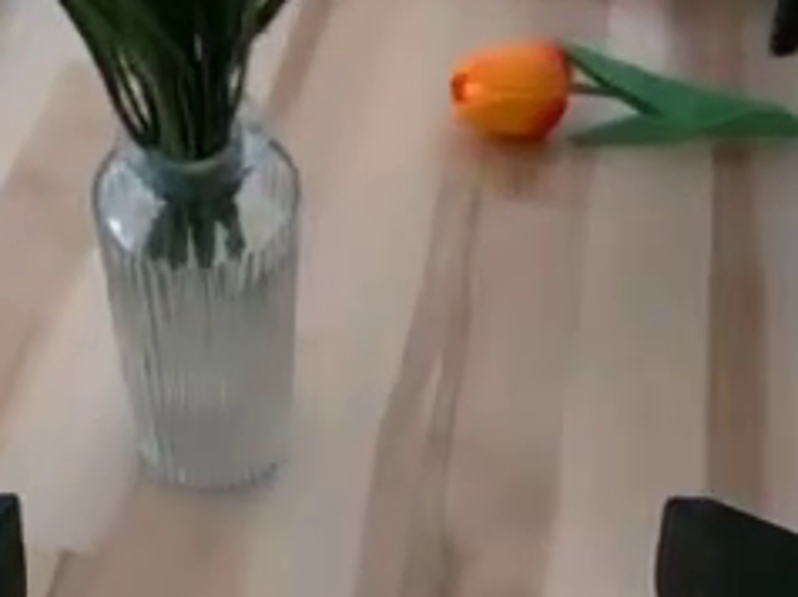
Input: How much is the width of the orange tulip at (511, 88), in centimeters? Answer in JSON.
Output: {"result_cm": 4.4}
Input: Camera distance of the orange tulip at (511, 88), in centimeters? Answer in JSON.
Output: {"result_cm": 40.4}
